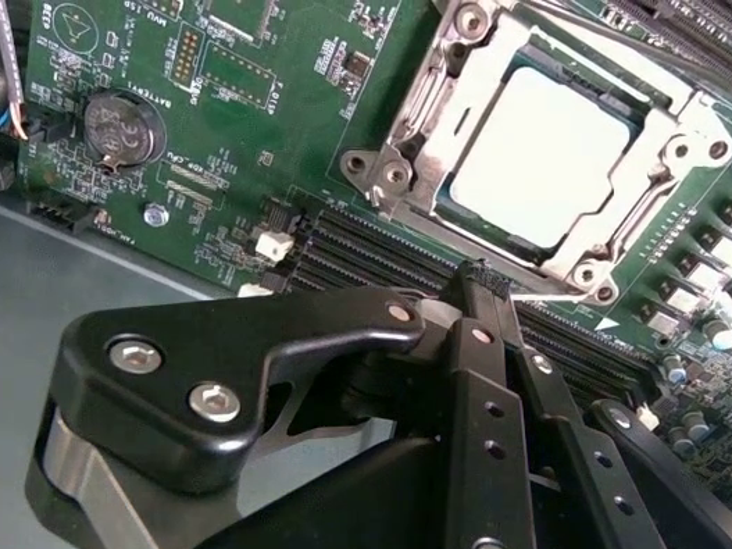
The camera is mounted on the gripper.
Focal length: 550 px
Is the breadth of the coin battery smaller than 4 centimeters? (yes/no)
Yes.
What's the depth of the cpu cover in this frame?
Around 15.9 centimeters.
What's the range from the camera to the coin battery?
Around 16.1 centimeters.
